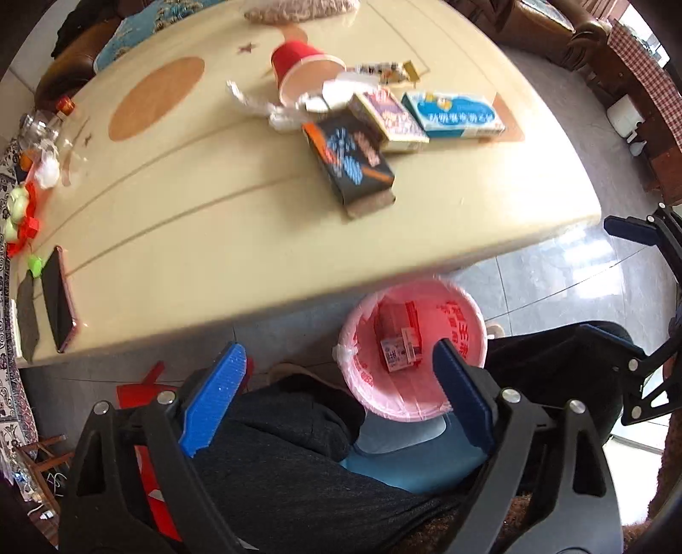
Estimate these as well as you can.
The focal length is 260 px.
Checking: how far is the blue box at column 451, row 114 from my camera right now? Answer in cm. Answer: 23.1
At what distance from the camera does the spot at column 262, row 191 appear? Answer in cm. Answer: 24.2
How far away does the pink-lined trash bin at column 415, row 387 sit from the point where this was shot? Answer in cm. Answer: 50.5
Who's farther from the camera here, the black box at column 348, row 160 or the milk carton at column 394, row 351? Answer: milk carton
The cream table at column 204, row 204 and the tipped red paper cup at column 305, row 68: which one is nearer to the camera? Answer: tipped red paper cup
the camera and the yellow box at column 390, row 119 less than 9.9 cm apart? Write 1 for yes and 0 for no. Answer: 0
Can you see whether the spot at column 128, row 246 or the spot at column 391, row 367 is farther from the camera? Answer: spot at column 391, row 367
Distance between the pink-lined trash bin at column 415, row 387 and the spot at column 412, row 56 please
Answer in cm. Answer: 61.0
